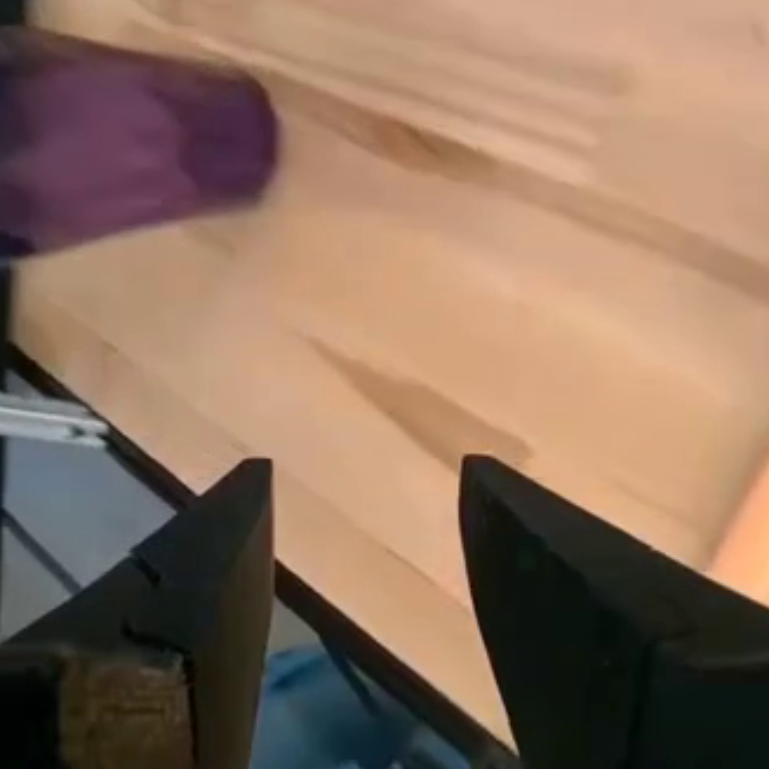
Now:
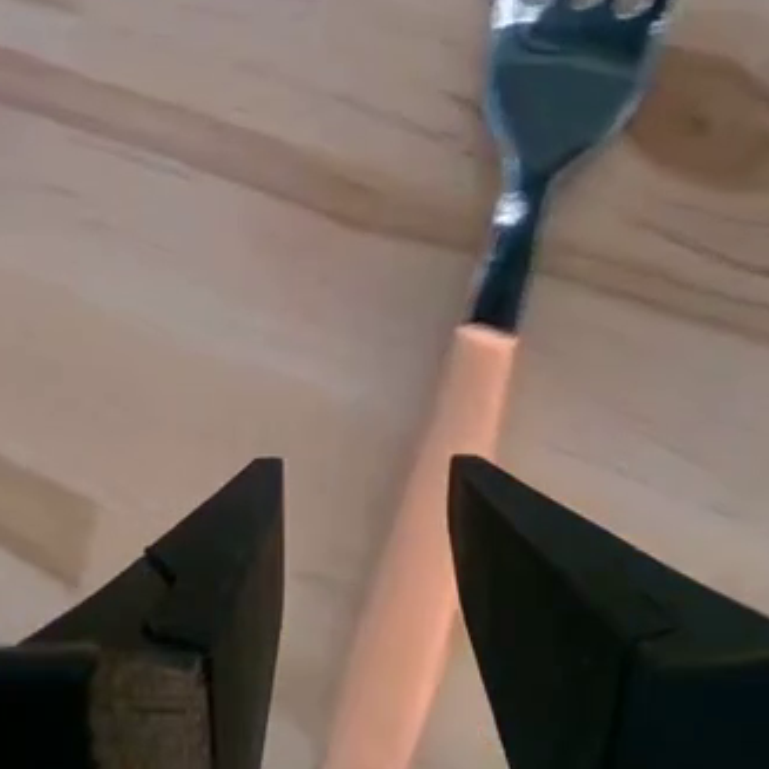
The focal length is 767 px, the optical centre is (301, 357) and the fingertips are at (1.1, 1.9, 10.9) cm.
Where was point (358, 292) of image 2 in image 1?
[752, 338]
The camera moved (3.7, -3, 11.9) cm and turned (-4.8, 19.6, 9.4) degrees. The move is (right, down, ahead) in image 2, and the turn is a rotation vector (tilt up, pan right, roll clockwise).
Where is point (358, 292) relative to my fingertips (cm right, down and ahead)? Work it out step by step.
Same point in image 1: (752, 338)
Lens distortion: small
Corrected for the turn = (752, 338) rotated by (4.8, -19.6, -9.4) degrees = (439, 234)
Shift in x = 439 - 358 = 81 px
Pixels from centre = 439 - 301 = 138 px
Depth = (focal length * move right - pixels from centre * move ahead) / shift = (767 * 3.7 - 138 * 11.9) / 81 = (2837.9 - 1642.2) / 81 = 1195.7 / 81 = 14.8 cm
Right of the camera = (x - centre x) * depth / focal length = (358 - 301) * 14.8 / 767 = 1.1 cm
Down from the camera = (y - centre y) * depth / focal length = (292 - 357) * 14.8 / 767 = -1.3 cm
From the fingertips = (right, down, depth) - fingertips = (1.1, -1.3, 14.8) - (1.1, 1.9, 10.9) = (0.0, -3.2, 3.9) cm
Is that point where the fingertips would close? no
